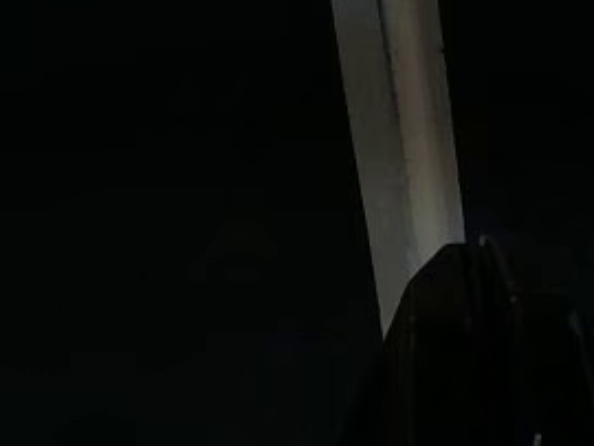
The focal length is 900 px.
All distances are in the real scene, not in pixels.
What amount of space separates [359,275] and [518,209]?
0.376ft

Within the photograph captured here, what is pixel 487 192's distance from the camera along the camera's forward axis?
0.568 meters

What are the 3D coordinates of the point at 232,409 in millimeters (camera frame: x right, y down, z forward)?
(-43, 129, 635)

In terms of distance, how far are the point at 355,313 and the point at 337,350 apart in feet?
0.094

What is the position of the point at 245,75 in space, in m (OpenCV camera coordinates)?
(-0.034, -0.099, 0.607)

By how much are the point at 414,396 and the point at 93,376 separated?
614 mm

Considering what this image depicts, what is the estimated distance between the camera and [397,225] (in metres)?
0.587

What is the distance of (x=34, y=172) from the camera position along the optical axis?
659 millimetres

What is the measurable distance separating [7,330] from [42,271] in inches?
2.09

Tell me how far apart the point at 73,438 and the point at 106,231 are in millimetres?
153

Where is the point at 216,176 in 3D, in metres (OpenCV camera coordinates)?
(-0.053, -0.031, 0.619)

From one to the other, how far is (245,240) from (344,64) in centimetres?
13.7

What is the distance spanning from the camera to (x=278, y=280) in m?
0.615

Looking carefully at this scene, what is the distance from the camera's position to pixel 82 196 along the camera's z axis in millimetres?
649

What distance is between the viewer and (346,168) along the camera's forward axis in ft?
1.946

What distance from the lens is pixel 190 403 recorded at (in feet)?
2.112

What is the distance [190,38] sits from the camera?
0.617 m

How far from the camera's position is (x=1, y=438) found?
27.26 inches
